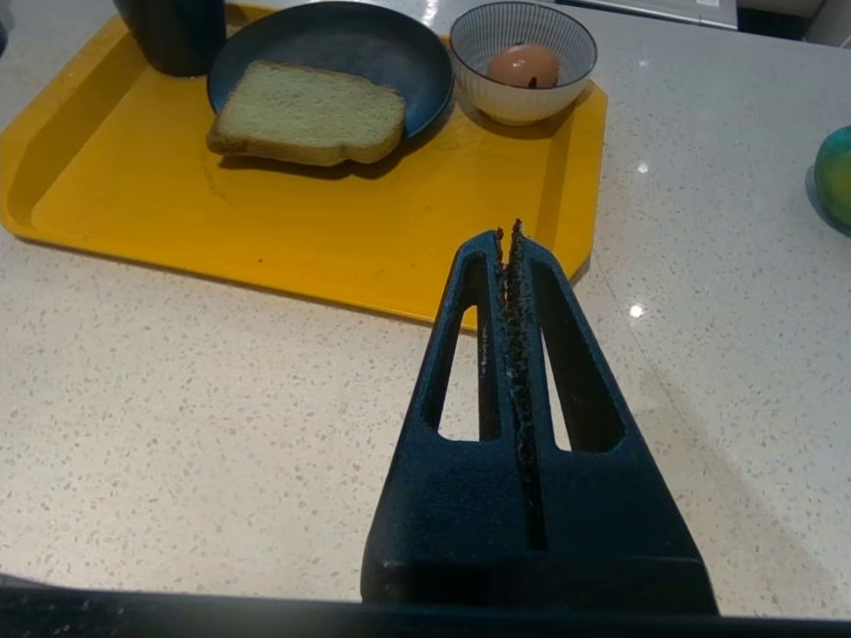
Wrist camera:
Does the pale green bread measure less than 6 centimetres from side to side?

no

Range to the pale green bread? Round it.

Looks like 47 centimetres.

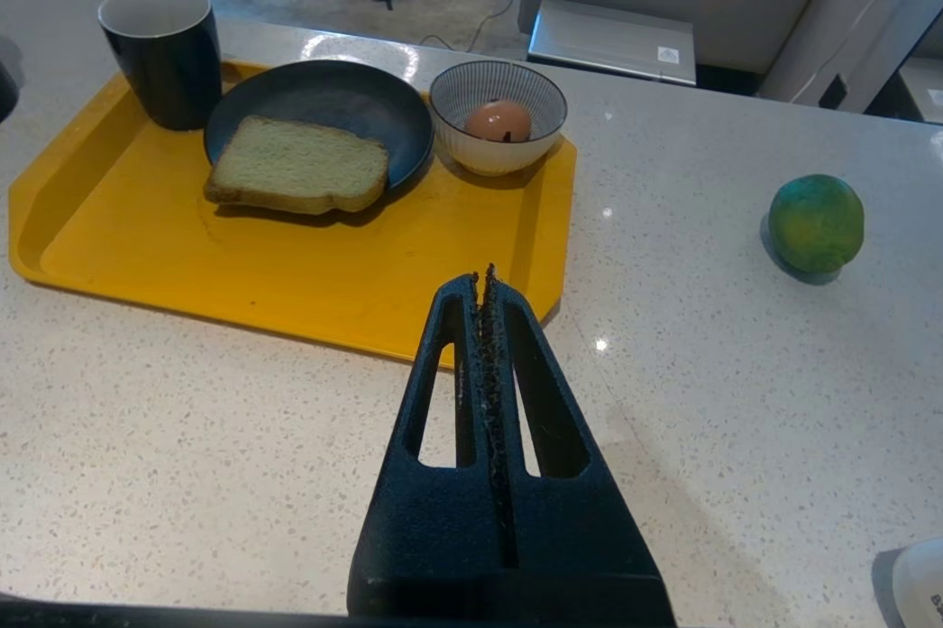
Range to the striped bowl? Round it.

Looks like 51 centimetres.

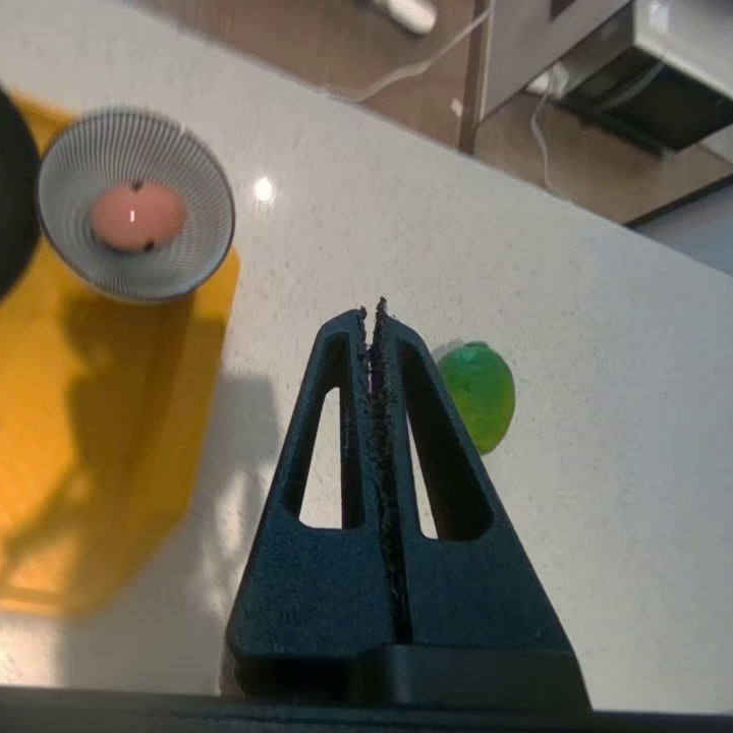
Range to the lime? Round it.

Looks like 46 centimetres.

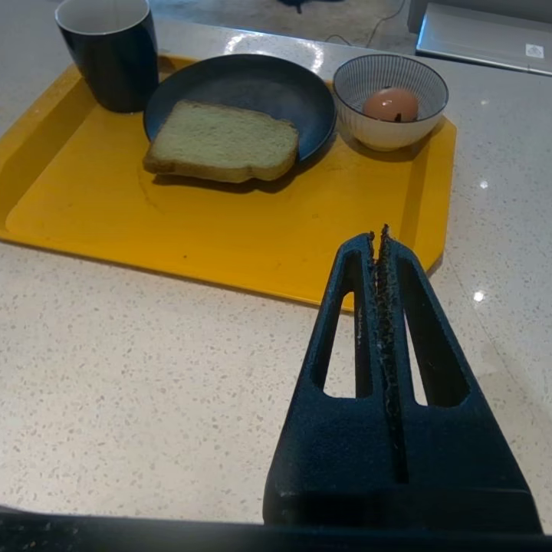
Range to the egg? Round it.

Looks like 50 centimetres.

